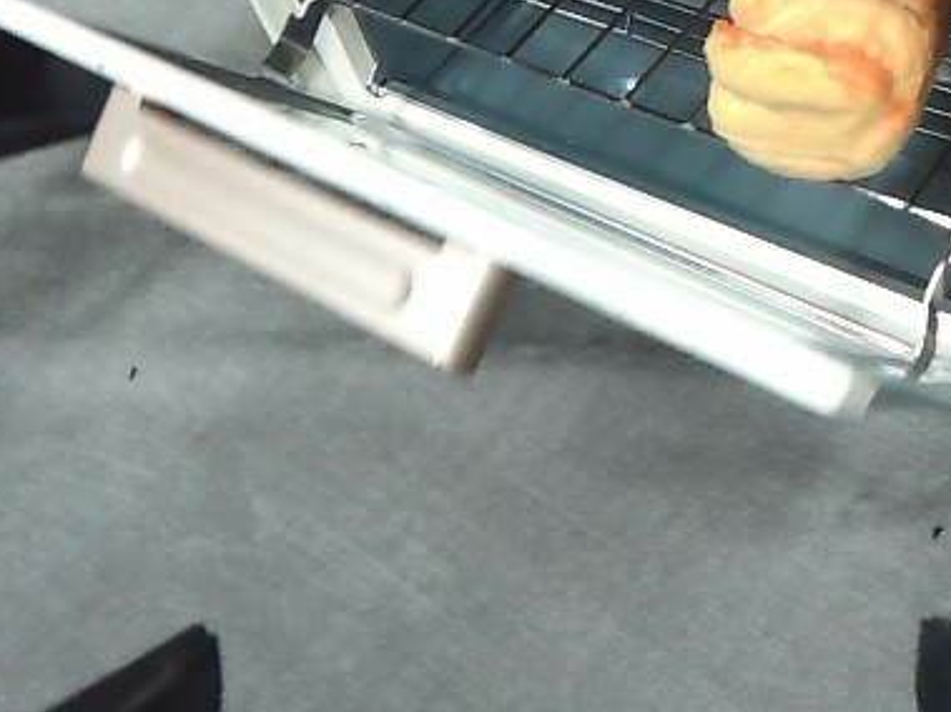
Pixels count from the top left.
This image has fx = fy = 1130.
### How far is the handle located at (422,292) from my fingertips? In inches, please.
5.5

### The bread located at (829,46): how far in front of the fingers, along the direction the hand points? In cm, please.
19.7

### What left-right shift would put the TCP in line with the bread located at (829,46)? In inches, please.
2.6 right

